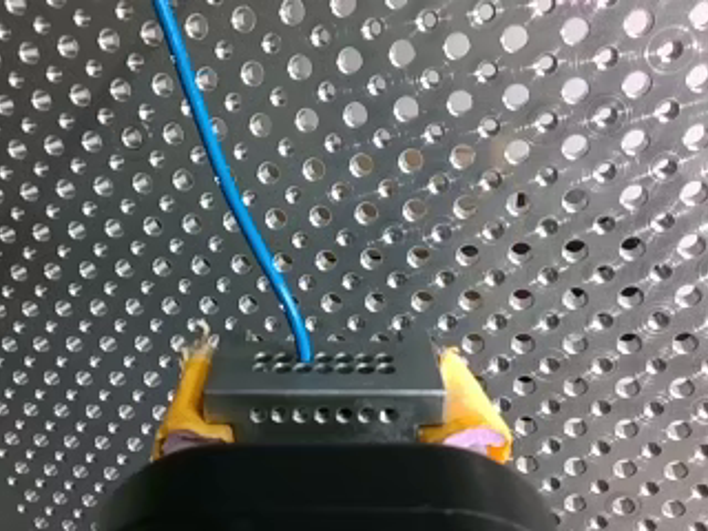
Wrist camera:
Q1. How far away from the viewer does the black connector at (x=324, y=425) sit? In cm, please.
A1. 11.2 centimetres

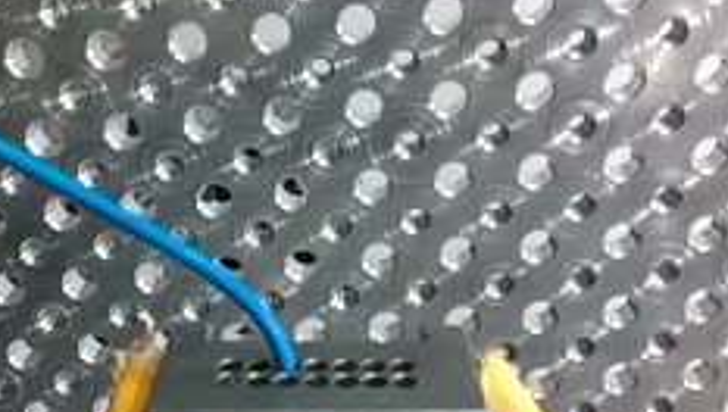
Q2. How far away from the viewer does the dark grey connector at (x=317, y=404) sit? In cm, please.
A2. 11.1 centimetres

